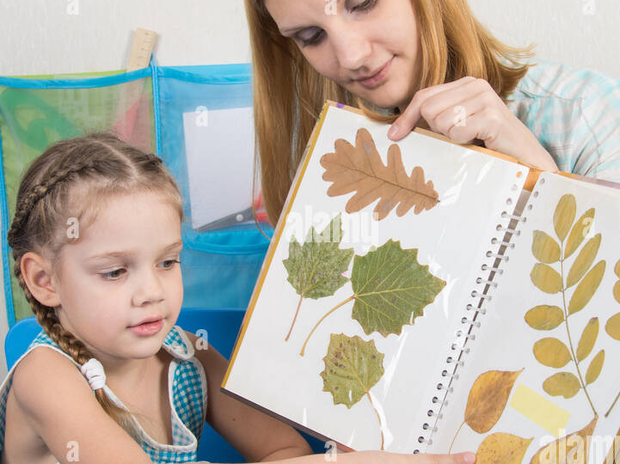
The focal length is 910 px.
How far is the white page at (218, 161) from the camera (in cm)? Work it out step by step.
Edges: (201, 107), (209, 229)
Actual size ~ 18.7 cm
Size in the image = sqrt((209 - 201)**2 + (229 - 107)**2) = 122 px
Distance from the camera = focal length * actual size / size in the image = 910 * 18.7 / 122 = 139.5 cm
